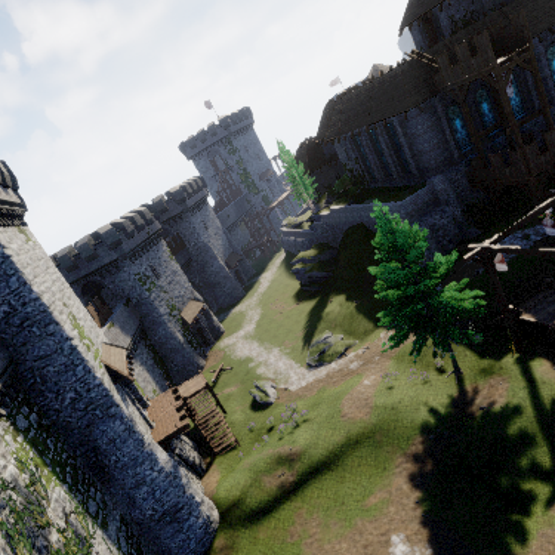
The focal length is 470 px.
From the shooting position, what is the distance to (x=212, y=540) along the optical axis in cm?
2394

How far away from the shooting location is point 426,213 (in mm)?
39722

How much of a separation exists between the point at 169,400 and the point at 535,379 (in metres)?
20.6

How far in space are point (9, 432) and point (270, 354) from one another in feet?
95.1

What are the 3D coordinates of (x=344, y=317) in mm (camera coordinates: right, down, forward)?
(6003, 3817, 43001)

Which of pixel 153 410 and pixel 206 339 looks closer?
pixel 153 410

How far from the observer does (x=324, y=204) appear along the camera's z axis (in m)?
57.3

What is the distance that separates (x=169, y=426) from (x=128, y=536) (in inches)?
229

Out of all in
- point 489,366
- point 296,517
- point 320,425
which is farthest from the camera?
point 320,425

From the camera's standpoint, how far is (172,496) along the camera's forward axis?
76.6ft

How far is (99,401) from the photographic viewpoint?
22.5m

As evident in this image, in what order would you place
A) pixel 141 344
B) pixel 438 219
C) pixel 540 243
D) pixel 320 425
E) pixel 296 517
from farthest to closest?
pixel 141 344, pixel 438 219, pixel 540 243, pixel 320 425, pixel 296 517

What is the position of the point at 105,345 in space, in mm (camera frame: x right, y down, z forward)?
(-10659, 4320, 28830)

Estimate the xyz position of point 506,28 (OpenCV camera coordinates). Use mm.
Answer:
(18971, -20352, 41807)

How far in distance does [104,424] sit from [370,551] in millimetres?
13723

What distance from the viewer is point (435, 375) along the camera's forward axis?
28.3 m

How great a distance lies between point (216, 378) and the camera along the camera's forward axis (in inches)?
1772

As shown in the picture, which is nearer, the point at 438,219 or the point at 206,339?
the point at 438,219

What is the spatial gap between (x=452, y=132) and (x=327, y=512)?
31665mm

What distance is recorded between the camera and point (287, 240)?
226ft

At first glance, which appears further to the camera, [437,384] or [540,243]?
[540,243]

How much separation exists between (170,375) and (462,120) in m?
35.8

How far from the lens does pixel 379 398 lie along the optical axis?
93.0 ft
